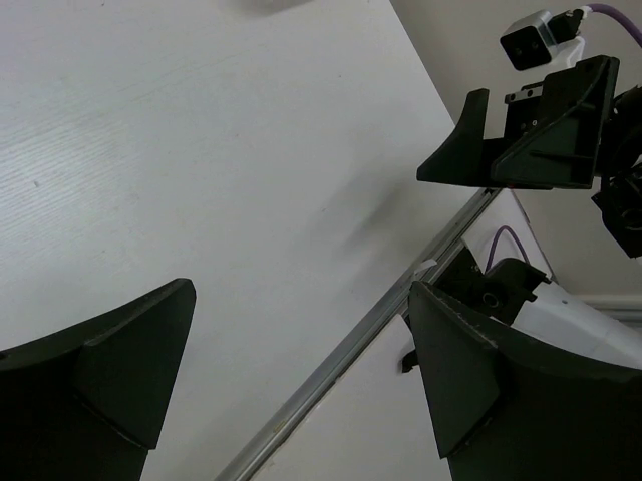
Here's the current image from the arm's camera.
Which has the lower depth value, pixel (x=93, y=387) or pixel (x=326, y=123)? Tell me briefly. The nearer one is pixel (x=93, y=387).
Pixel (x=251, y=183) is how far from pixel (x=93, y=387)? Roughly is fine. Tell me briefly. Roughly 41 cm in a straight line.
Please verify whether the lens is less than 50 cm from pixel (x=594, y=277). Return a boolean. False
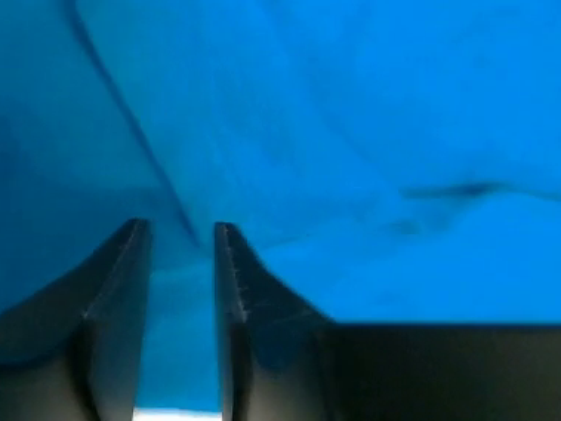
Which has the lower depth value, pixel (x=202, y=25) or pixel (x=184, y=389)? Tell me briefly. The nearer one is pixel (x=202, y=25).
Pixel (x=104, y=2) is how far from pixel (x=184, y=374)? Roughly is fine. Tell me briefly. Roughly 13 cm in a straight line.
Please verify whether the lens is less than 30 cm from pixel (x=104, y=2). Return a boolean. True
